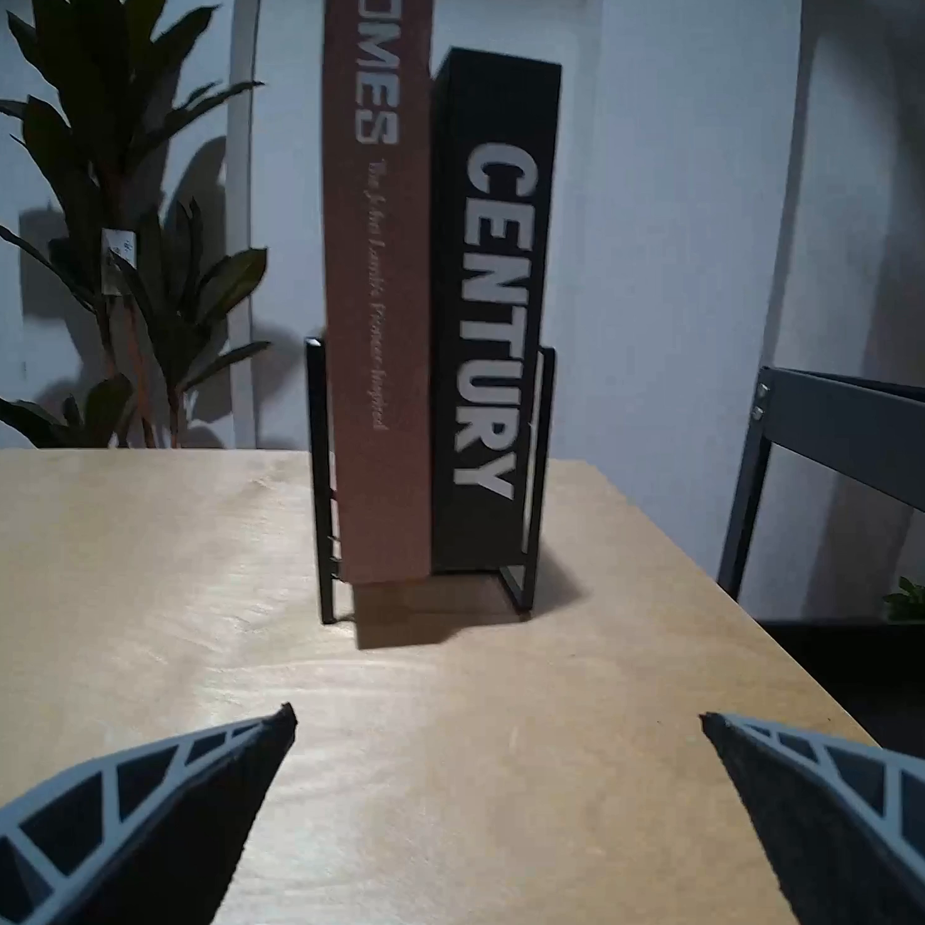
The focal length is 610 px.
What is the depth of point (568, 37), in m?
1.336
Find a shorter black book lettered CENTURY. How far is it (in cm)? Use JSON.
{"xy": [495, 104], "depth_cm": 22.5}
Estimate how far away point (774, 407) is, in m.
0.496
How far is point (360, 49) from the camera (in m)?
0.195
